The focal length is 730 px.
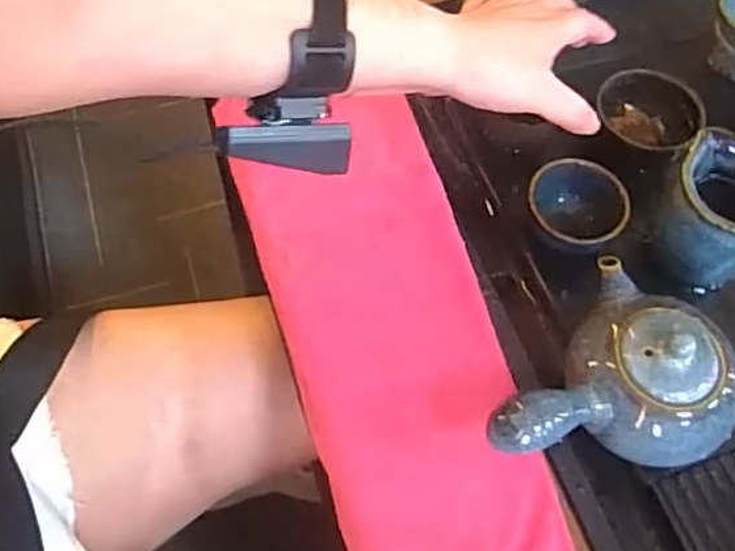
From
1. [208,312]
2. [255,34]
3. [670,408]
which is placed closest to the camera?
[255,34]

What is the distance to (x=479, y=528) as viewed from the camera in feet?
1.281

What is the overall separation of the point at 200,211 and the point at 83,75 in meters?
0.808

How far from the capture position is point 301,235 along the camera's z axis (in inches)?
18.39

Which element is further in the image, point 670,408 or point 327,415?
point 327,415

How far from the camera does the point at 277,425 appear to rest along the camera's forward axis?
519 mm

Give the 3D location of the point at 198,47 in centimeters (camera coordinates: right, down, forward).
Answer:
(-7.5, -10.1, 32.0)

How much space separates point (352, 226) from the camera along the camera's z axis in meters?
0.468

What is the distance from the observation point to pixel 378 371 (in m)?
0.426

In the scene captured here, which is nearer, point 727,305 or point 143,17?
point 143,17

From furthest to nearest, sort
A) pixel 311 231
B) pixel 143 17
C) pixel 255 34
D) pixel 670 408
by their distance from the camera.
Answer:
pixel 311 231
pixel 670 408
pixel 255 34
pixel 143 17

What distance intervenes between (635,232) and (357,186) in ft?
0.630

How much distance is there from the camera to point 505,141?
1.704ft

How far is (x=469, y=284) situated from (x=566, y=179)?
10.6 cm

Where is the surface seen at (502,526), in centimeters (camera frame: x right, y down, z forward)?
(7.0, 13.0, 39.1)

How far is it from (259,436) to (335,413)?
11.7cm

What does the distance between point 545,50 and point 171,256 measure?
0.708m

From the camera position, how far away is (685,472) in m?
0.421

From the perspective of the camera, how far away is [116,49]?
29.4 cm

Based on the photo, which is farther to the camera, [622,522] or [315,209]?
[315,209]

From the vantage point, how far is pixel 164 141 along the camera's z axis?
110.5 cm

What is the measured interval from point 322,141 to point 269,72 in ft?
0.180

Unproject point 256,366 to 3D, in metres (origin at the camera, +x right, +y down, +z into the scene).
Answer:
(-0.077, 0.063, 0.518)
